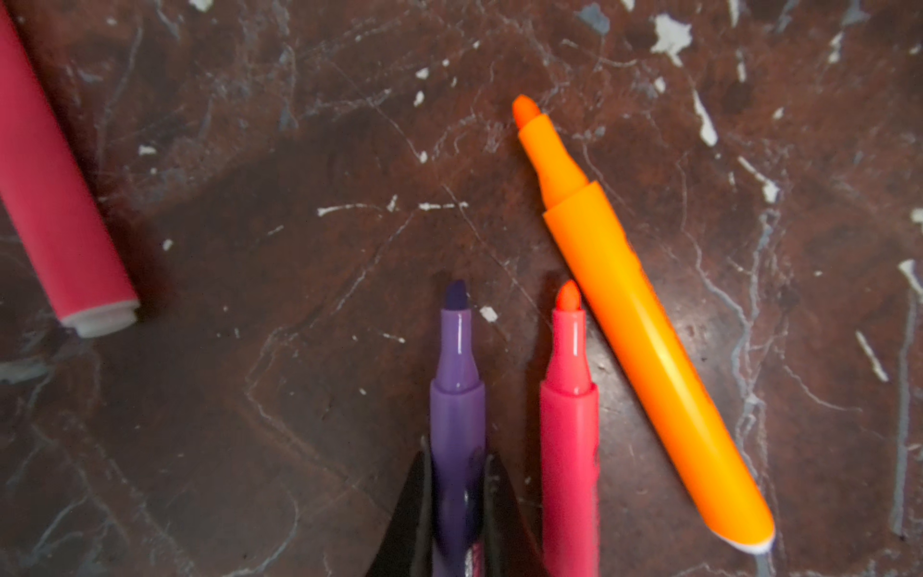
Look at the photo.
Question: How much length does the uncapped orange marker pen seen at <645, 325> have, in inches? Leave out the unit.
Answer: 4.8

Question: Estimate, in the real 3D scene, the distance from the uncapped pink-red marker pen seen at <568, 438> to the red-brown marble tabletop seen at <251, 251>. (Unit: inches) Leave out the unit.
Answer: 4.0

